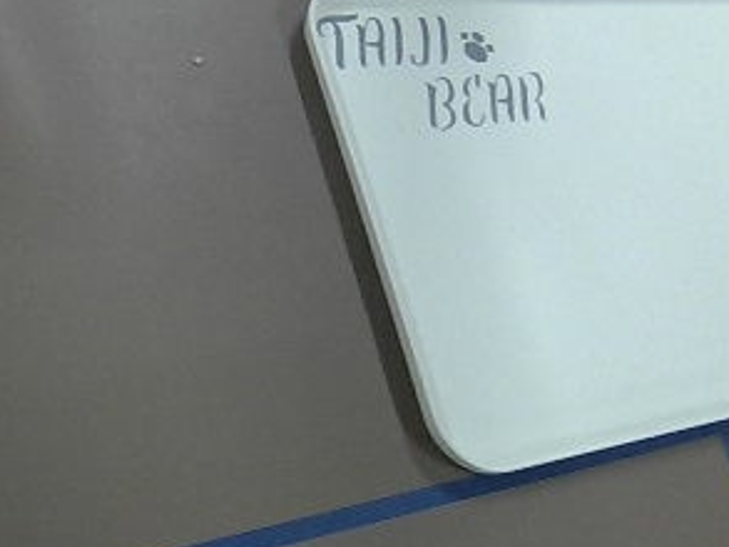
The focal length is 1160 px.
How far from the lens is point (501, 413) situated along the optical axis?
56.5 cm

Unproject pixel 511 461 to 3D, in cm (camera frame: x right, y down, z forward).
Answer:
(6.9, 8.9, 55.3)

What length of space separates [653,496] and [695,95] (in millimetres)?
259

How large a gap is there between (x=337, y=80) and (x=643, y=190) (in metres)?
0.195

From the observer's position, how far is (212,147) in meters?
0.544

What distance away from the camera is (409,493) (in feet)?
1.722

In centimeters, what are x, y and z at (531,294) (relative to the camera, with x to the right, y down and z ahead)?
(8.4, 1.1, 60.3)

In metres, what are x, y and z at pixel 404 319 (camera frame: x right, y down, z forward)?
(0.018, 0.022, 0.546)

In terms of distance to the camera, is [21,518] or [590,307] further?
[590,307]

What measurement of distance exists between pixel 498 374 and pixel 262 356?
126 mm

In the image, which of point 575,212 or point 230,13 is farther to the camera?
point 575,212

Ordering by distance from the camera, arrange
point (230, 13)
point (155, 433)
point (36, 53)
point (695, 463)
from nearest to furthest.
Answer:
1. point (155, 433)
2. point (36, 53)
3. point (230, 13)
4. point (695, 463)

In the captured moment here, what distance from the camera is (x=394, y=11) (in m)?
0.630

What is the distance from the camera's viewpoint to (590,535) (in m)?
0.567

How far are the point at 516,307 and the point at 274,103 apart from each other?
15.8 cm

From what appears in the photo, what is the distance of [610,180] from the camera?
0.664 m

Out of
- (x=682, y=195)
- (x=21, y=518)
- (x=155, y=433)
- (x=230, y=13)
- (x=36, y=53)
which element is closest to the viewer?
(x=21, y=518)

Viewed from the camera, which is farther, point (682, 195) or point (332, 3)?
point (682, 195)

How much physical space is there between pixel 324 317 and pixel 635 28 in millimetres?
303

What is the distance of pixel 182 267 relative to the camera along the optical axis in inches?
20.15

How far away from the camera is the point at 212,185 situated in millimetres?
536

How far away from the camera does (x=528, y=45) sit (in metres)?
0.672

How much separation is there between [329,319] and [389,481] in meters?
0.080
